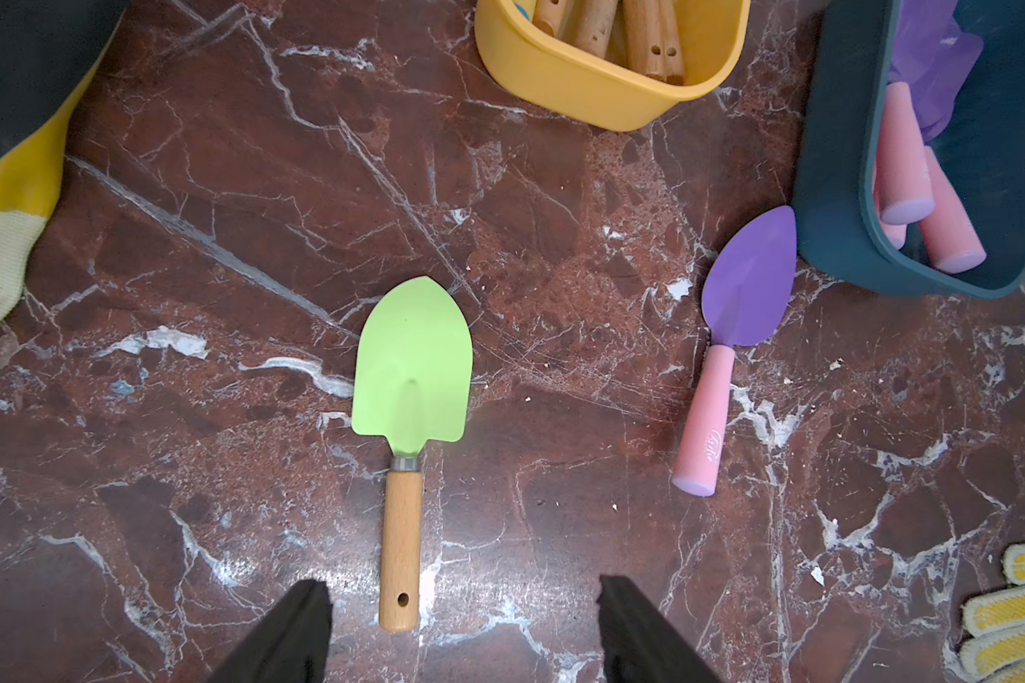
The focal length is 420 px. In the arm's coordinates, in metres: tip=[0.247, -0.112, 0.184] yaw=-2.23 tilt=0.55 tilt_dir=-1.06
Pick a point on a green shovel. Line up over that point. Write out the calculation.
Green shovel: pixel (416, 340)
Where the gripper would land: (399, 463)
Gap right in the image ≈ 0.012 m
Gap up in the image ≈ 0.070 m
Image right, in the arm's axes = (cos(yaw), sin(yaw)) = (cos(-2.23), sin(-2.23)) = (-0.612, -0.790)
Image up, in the arm's axes = (-sin(yaw), cos(yaw)) = (0.790, -0.612)
Move = gap right × image right + gap up × image up = 0.012 × (-0.612, -0.790) + 0.070 × (0.790, -0.612) = (0.048, -0.052) m
Target = tip + move = (0.247, -0.112) + (0.048, -0.052) = (0.295, -0.164) m
Length of the move = √(0.048² + (-0.052)²) = 0.071 m
Already lined up (within 0.02 m)? 0.071 ≥ 0.02, so no
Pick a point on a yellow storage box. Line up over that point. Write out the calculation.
Yellow storage box: pixel (545, 72)
Where the gripper would land: (399, 463)
Gap right in the image ≈ 0.082 m
Gap up in the image ≈ 0.216 m
Image right, in the arm's axes = (cos(yaw), sin(yaw)) = (cos(-2.23), sin(-2.23)) = (-0.612, -0.790)
Image up, in the arm's axes = (-sin(yaw), cos(yaw)) = (0.790, -0.612)
Move = gap right × image right + gap up × image up = 0.082 × (-0.612, -0.790) + 0.216 × (0.790, -0.612) = (0.120, -0.197) m
Target = tip + move = (0.247, -0.112) + (0.120, -0.197) = (0.367, -0.309) m
Length of the move = √(0.120² + (-0.197)²) = 0.231 m
Already lined up (within 0.02 m)? 0.231 ≥ 0.02, so no
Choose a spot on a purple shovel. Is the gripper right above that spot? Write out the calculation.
Purple shovel: pixel (751, 278)
Where the gripper would land: (399, 463)
Gap right in the image ≈ 0.267 m
Gap up in the image ≈ 0.119 m
Image right, in the arm's axes = (cos(yaw), sin(yaw)) = (cos(-2.23), sin(-2.23)) = (-0.612, -0.790)
Image up, in the arm's axes = (-sin(yaw), cos(yaw)) = (0.790, -0.612)
Move = gap right × image right + gap up × image up = 0.267 × (-0.612, -0.790) + 0.119 × (0.790, -0.612) = (-0.069, -0.284) m
Target = tip + move = (0.247, -0.112) + (-0.069, -0.284) = (0.178, -0.396) m
Length of the move = √((-0.069)² + (-0.284)²) = 0.292 m
Lined up (within 0.02 m)? 0.292 ≥ 0.02, so no
